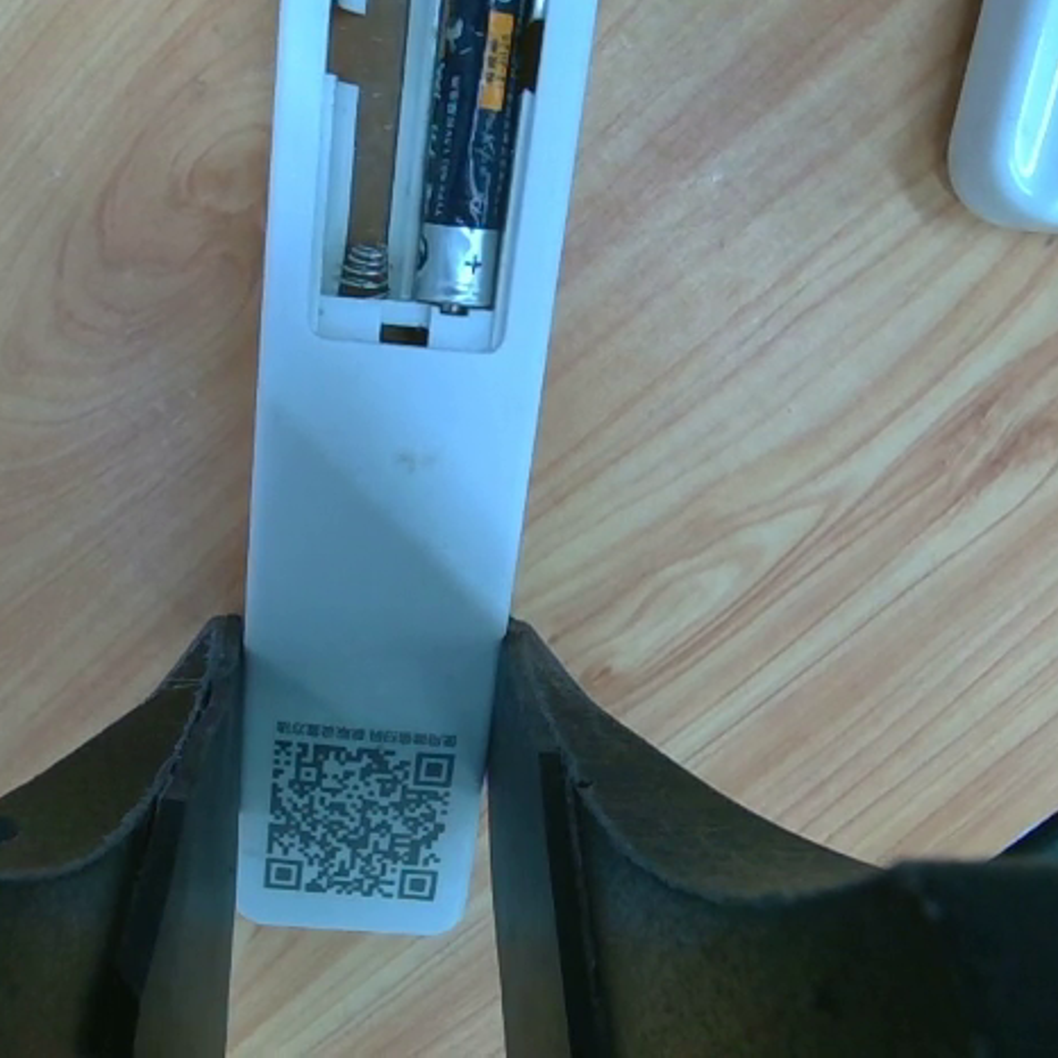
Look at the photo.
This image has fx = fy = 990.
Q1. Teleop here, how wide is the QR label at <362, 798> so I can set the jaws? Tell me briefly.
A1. 2.4 cm, roughly.

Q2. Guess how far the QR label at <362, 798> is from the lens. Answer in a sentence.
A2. That's 13.6 cm.

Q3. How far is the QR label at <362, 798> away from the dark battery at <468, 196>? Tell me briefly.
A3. roughly 8.0 cm

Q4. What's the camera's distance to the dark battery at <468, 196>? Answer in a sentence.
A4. Its depth is about 11.3 cm.

